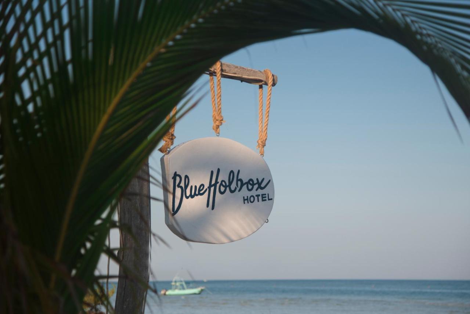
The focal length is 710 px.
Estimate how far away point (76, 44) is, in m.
2.976
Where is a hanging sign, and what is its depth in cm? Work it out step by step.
Position in the image: (216, 191)
Edges: (162, 179), (273, 202)
Size in the image = √((273 − 162)² + (202 − 179)²) = 113 px
Real size ≈ 76.7 cm
Depth = focal length × real size ÷ size in the image = 710 × 76.7 ÷ 113 = 481.9 cm
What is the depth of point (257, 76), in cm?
547.9
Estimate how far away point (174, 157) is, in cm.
472.4
